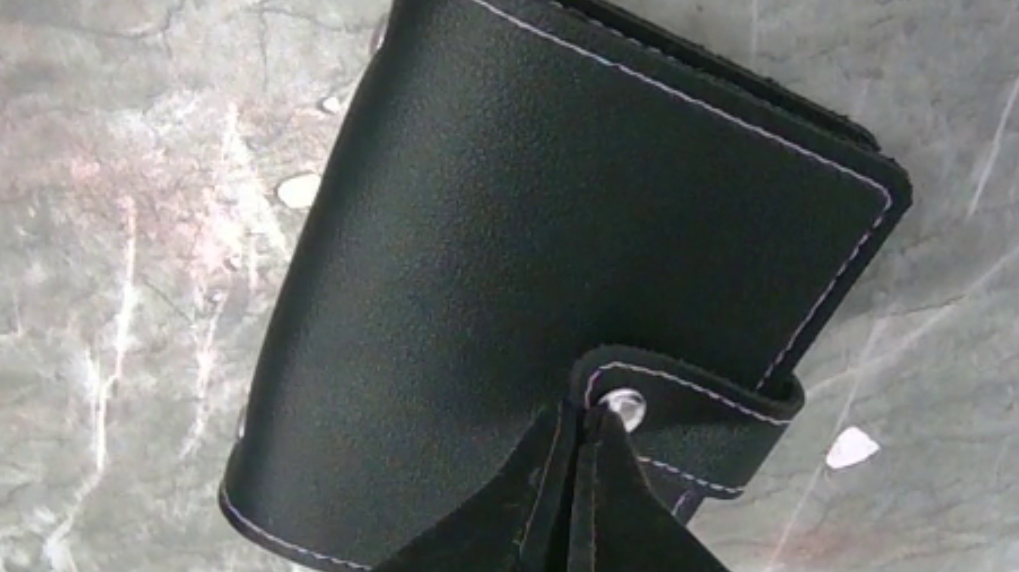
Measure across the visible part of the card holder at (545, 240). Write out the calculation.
Actual size ≈ 7.9 cm
Opposite edges: (308, 213), (778, 440)
Size in pixels = √((778 - 308)² + (440 - 213)²) = 522 px
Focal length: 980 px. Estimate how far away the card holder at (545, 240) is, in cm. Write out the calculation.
Depth = focal length · actual size / size in pixels = 980 · 7.9 / 522 = 14.8 cm
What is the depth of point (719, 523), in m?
0.191
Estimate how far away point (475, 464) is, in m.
0.160
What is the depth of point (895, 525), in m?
0.192
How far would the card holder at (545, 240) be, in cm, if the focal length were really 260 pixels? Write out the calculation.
Depth = focal length · actual size / size in pixels = 260 · 7.9 / 522 = 3.9 cm
